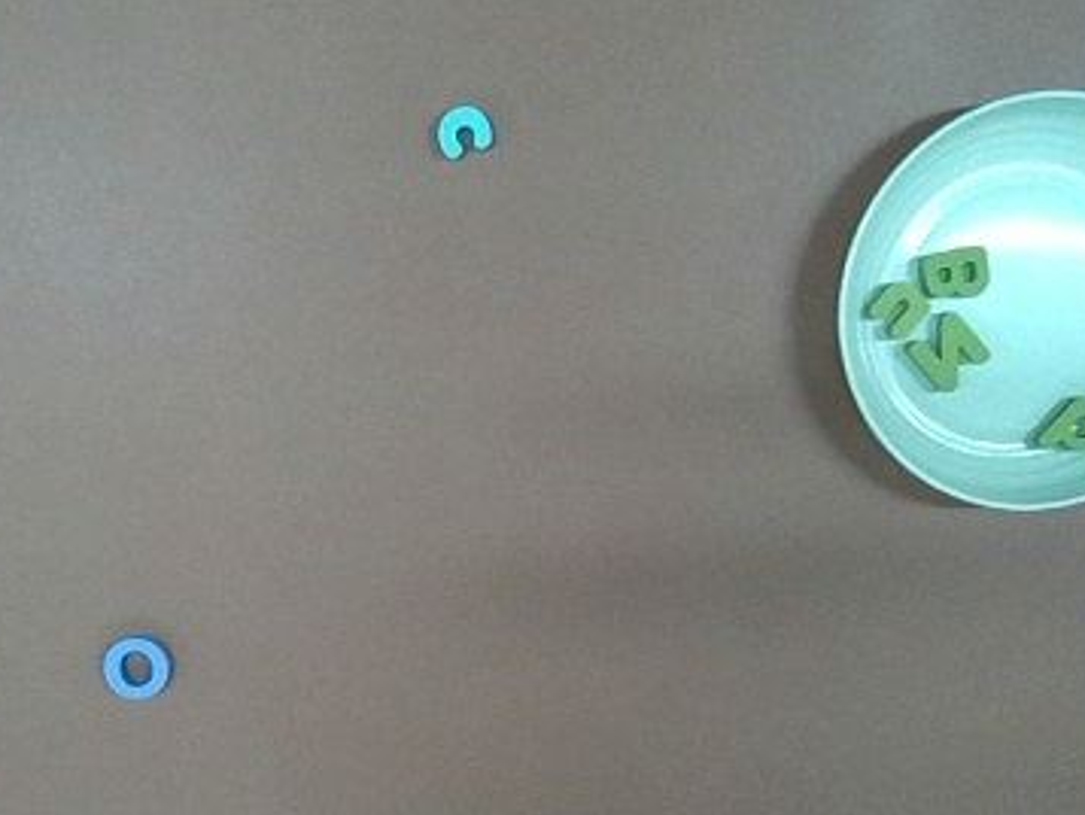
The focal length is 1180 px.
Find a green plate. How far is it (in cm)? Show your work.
Location: (1040, 323)
Edges: (1042, 92), (1042, 506)
Span in pixels = 506 - 92 = 414 px
Actual span ~ 19.8 cm
Depth = focal length * actual span / span in pixels = 1180 * 19.8 / 414 = 56.4 cm
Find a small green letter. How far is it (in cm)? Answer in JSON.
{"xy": [958, 272], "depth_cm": 56.8}
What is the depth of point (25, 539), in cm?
59.1
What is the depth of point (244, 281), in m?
0.573
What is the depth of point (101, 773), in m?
0.612
